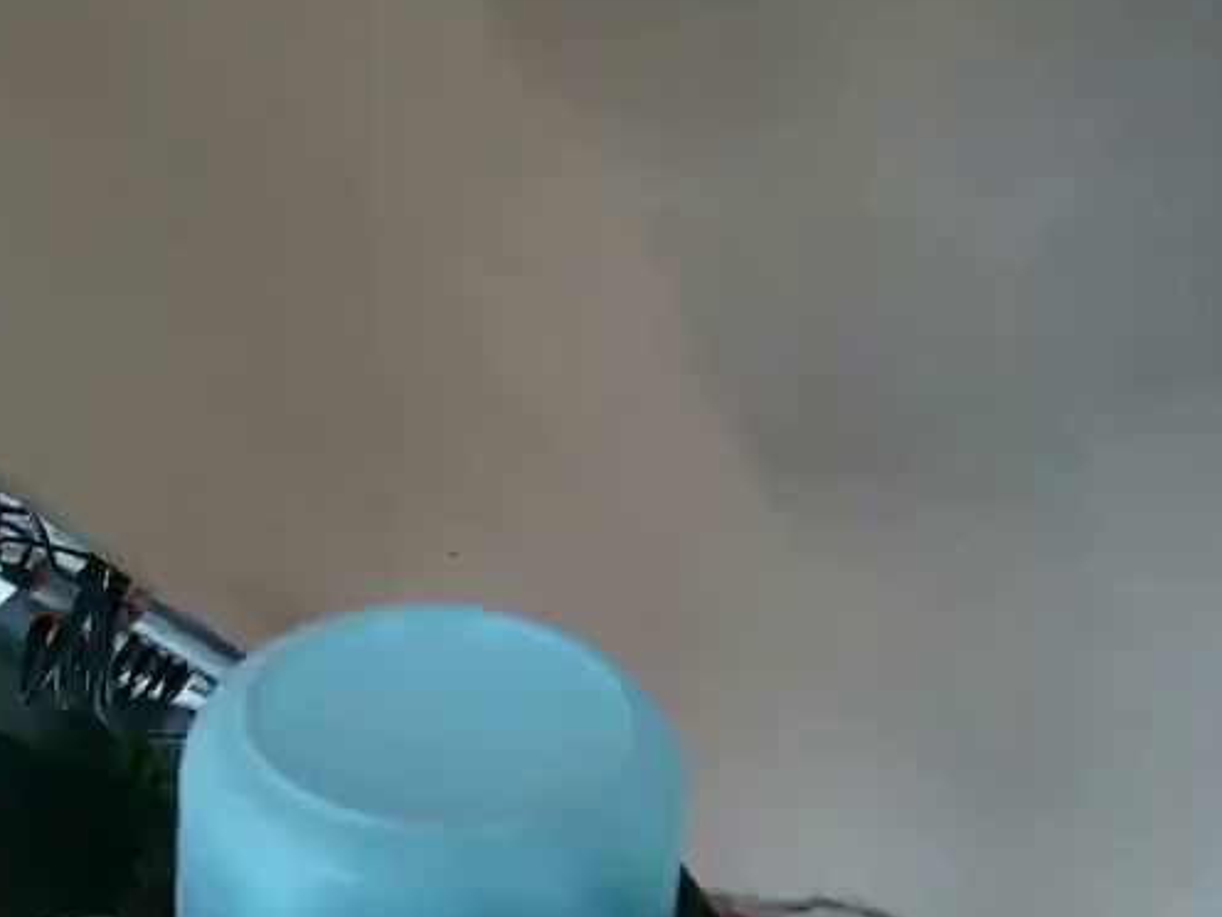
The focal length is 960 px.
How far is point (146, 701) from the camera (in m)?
0.698
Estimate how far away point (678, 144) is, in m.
0.179
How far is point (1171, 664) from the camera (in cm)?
28.3
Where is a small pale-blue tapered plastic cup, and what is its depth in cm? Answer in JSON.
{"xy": [429, 829], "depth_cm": 9.2}
